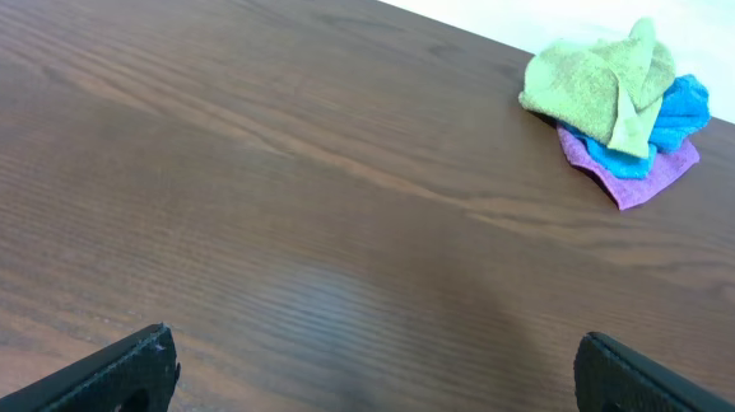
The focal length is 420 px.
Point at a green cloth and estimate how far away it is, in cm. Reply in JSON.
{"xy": [598, 84], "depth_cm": 39.5}
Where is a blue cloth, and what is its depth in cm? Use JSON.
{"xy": [683, 118], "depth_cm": 43.1}
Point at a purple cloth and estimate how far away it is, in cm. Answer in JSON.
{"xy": [632, 192], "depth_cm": 38.6}
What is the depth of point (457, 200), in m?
0.333
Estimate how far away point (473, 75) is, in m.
0.478
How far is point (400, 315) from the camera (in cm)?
25.3
